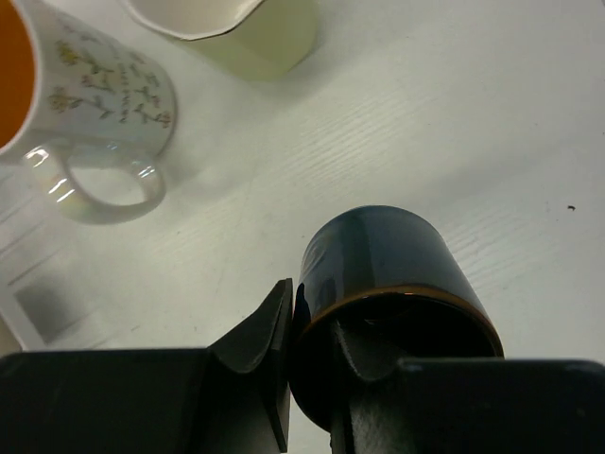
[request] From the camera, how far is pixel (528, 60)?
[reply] Depth: 23.2 centimeters.
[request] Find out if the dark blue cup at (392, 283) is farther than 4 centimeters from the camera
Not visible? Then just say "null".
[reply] Yes.
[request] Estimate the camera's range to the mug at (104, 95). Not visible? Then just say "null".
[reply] Depth: 19.6 centimeters.
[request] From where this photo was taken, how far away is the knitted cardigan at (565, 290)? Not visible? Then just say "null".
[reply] null
